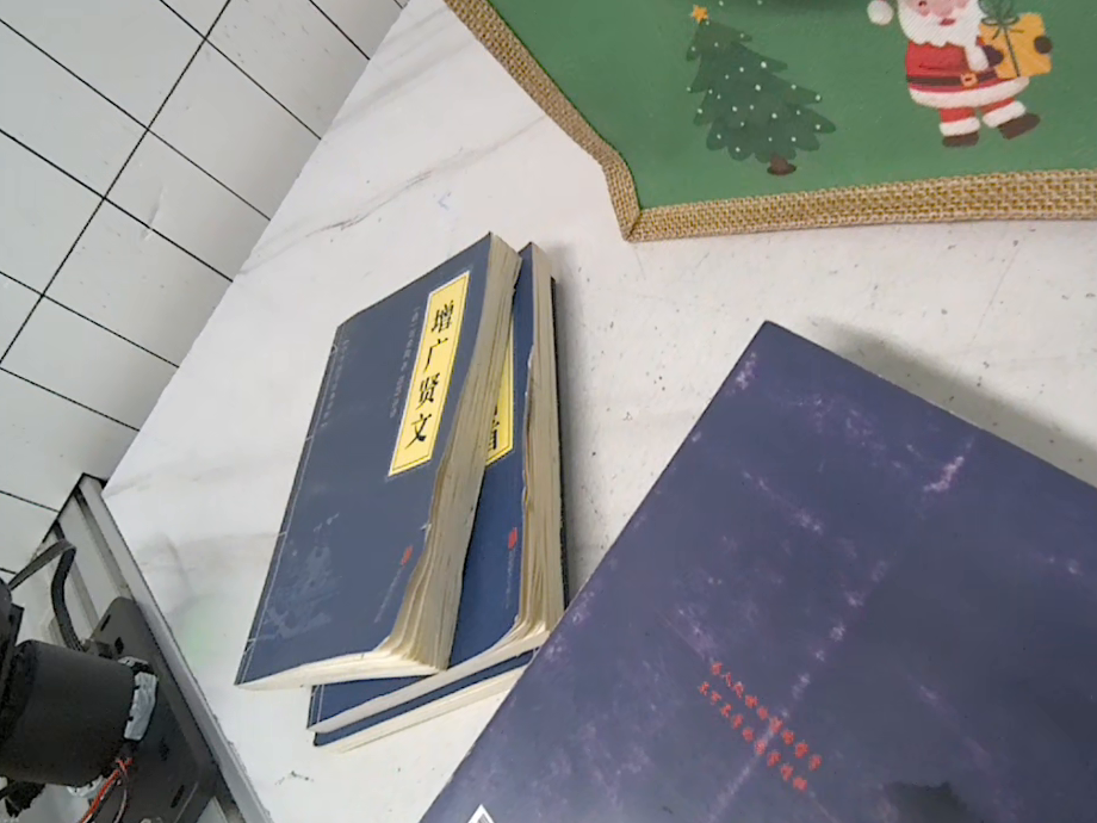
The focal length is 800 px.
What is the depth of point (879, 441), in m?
0.221
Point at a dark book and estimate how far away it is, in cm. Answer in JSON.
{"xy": [848, 716], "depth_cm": 19.8}
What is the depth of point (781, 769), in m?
0.201
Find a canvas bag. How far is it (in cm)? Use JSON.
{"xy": [1063, 10], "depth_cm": 20.2}
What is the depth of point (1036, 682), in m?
0.180
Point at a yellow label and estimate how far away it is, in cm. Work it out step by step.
Position in the image: (442, 313)
Edge pixels: (410, 468), (452, 280)
Size in the image = sqrt((452 - 410)^2 + (468 - 280)^2) = 193 px
Actual size: about 8.8 cm
Distance from the camera = focal length * actual size / size in the image = 800 * 8.8 / 193 = 36.5 cm
